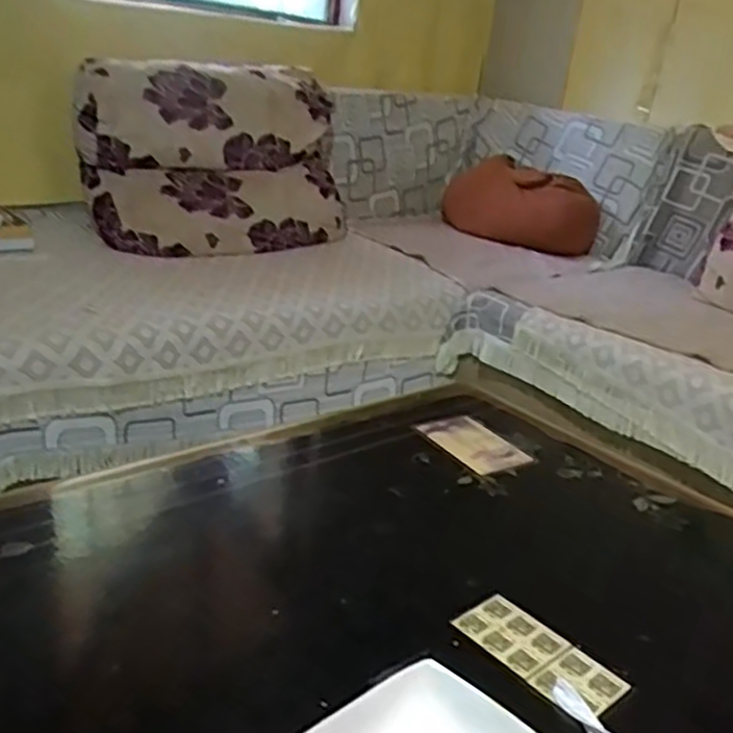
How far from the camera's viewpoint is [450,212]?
210.6 centimetres

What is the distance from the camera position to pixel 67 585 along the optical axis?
1.841 ft

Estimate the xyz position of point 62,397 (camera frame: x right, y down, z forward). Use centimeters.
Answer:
(-42.6, 4.3, 104.9)

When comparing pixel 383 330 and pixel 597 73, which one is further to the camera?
pixel 597 73

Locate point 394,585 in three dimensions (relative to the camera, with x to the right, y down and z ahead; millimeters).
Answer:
(23, 184, 628)

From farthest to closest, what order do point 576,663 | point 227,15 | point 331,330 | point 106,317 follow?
point 227,15
point 331,330
point 106,317
point 576,663

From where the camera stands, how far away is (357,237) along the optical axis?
1824 mm

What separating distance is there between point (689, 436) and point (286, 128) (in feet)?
3.37

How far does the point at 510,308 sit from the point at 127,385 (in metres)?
0.80

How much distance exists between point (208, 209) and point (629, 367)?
0.86 meters

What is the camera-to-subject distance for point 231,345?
1273mm

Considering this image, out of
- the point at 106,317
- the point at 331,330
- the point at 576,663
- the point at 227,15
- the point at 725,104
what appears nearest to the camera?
the point at 576,663

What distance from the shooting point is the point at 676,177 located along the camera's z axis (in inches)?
76.78

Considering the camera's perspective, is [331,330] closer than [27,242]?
No

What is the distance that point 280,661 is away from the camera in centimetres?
55.6

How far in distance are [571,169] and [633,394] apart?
3.091ft

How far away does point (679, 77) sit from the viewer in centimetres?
213.4

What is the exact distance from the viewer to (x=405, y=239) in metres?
1.90

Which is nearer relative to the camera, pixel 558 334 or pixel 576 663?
pixel 576 663

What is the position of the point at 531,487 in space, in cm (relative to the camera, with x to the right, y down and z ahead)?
(17.7, 13.0, 80.3)

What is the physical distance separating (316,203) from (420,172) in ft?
1.86

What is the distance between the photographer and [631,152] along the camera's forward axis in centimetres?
203.3

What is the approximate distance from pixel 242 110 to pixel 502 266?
72.1 cm
